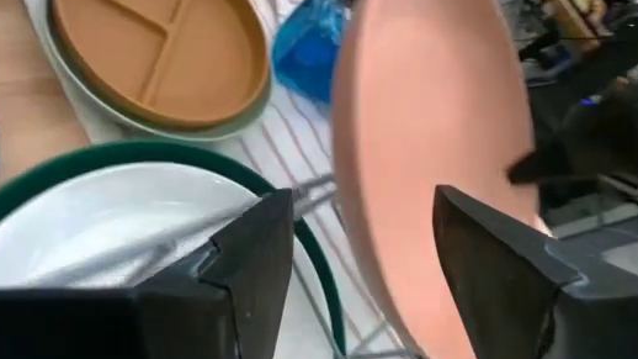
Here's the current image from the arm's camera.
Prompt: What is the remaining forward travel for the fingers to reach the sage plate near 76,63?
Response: Roughly 7.6 inches.

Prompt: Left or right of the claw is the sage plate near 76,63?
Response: Pretty sure it's left.

